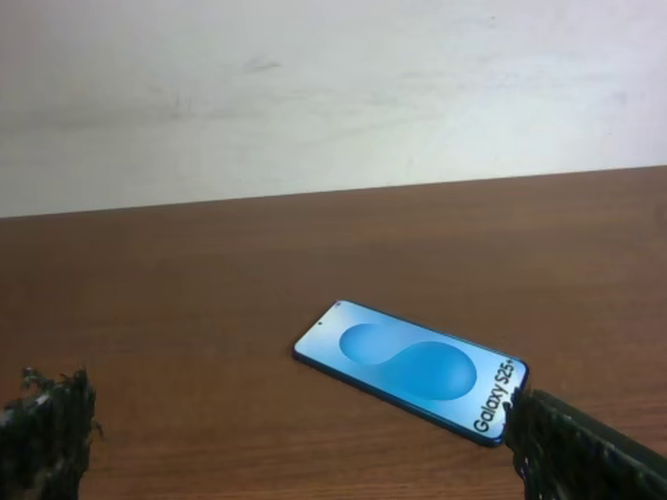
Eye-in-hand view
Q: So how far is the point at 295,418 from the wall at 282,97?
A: Just about 40.5 cm.
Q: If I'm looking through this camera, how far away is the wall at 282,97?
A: About 56.6 cm.
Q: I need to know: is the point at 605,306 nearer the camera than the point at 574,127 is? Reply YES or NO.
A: YES
